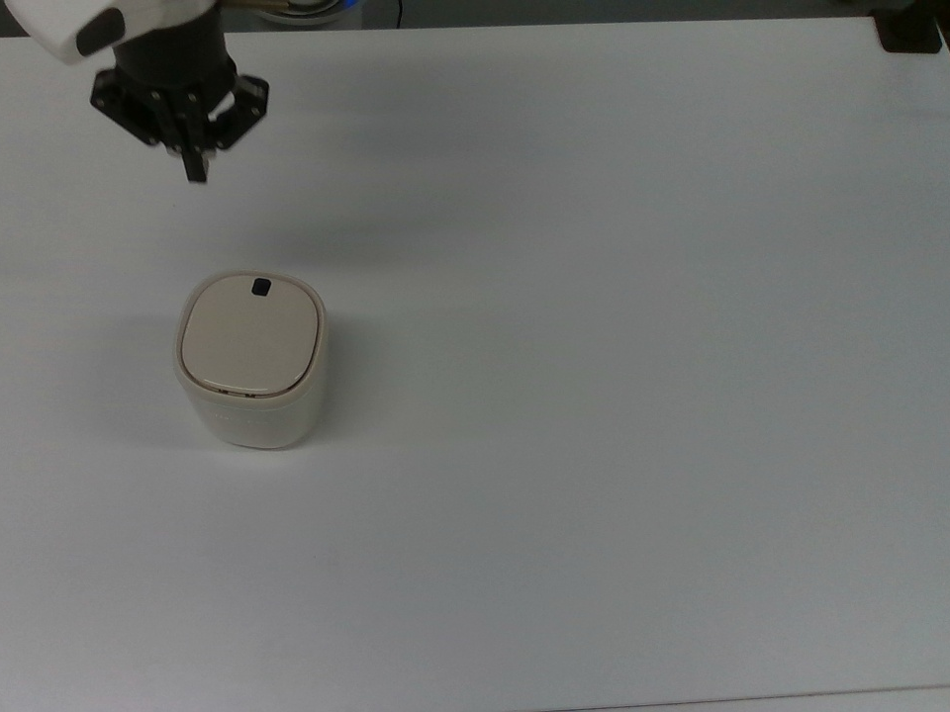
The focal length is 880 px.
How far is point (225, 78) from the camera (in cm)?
60.5
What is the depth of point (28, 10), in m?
0.498
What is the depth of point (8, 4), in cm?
50.9
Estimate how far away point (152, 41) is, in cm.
54.3
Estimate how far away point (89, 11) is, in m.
0.492
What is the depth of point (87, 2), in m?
0.492
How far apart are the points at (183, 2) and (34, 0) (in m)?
0.083
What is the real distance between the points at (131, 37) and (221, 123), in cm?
12.5
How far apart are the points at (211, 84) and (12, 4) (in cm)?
14.2
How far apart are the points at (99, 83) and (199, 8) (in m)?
0.134
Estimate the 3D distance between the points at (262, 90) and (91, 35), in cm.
15.3
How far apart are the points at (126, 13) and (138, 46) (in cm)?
4.5
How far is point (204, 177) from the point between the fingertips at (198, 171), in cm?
1.2
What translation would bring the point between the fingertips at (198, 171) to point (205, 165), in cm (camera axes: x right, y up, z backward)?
0.9, 0.1, 1.7
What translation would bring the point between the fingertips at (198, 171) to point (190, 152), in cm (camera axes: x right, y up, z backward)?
0.0, 0.9, 2.8
